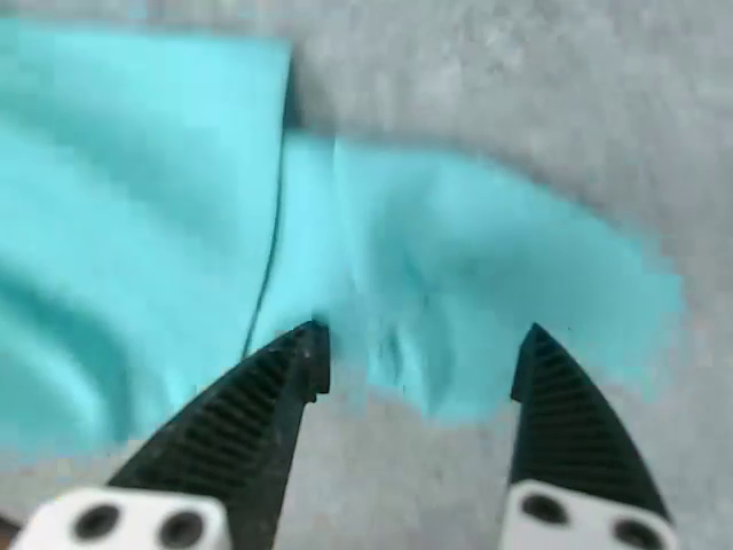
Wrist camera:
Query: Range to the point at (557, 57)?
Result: 12.0 cm
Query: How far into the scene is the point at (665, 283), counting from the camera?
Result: 14.7 cm
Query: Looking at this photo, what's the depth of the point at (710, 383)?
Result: 16.7 cm
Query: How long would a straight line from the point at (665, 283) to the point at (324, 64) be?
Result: 11.1 cm
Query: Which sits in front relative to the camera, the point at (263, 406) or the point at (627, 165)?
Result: the point at (263, 406)
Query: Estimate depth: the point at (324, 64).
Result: 12.6 cm
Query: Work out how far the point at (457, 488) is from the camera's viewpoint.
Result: 21.2 cm
